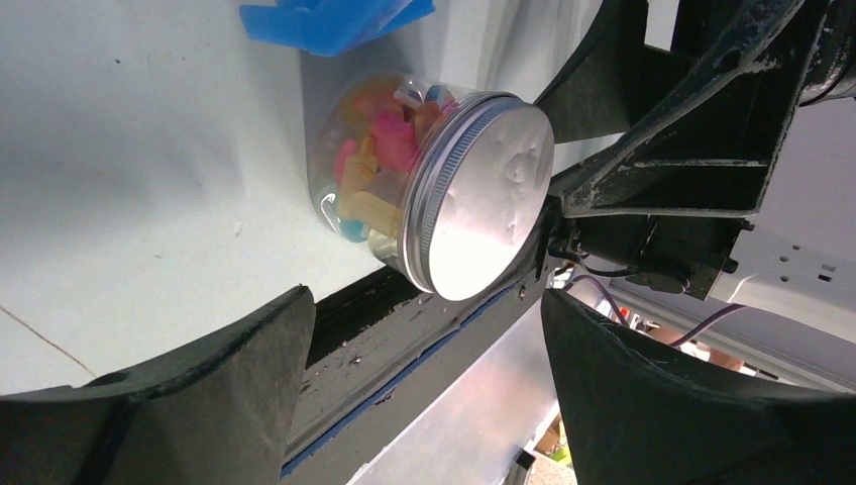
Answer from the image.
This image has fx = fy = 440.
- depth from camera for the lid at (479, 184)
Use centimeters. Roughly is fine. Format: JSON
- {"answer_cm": 15}
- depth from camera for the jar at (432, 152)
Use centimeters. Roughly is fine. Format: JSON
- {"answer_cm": 14}
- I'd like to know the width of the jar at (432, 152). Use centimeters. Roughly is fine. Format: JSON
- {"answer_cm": 7}
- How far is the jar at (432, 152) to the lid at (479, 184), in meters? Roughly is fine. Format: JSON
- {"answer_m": 0.02}
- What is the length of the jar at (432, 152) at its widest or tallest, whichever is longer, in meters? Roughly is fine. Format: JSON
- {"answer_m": 0.10}
